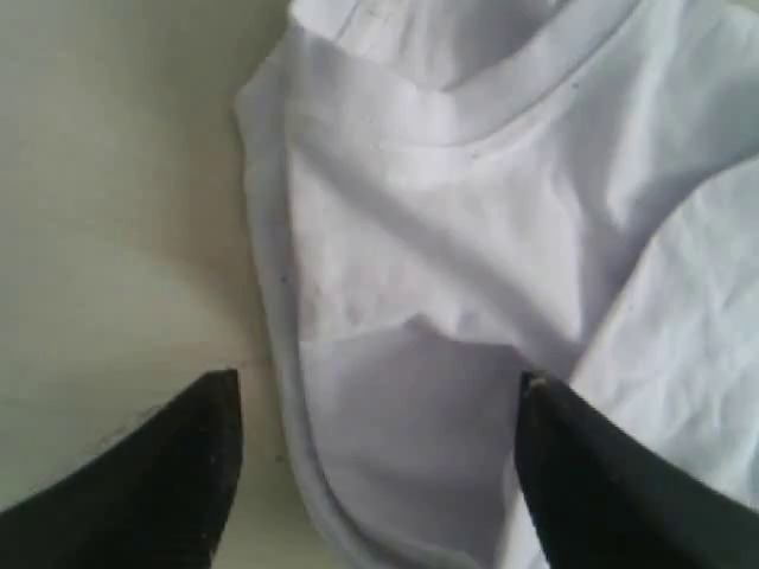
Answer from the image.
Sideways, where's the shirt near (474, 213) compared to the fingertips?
Right 26 millimeters
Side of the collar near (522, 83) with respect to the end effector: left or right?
Right
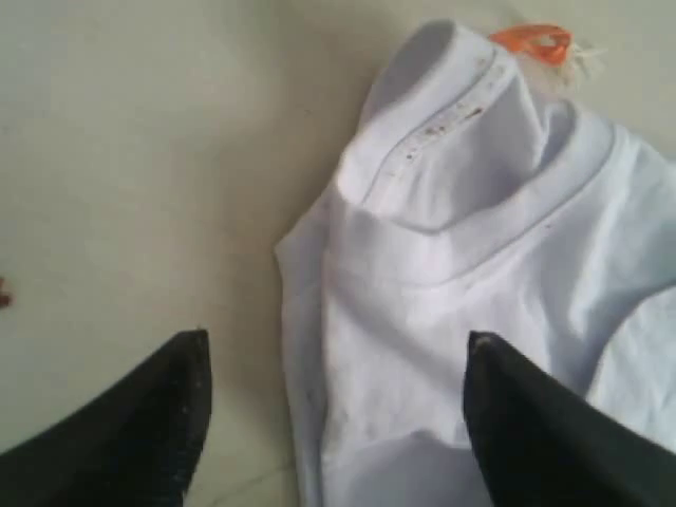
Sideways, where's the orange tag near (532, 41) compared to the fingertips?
Right 77 millimeters
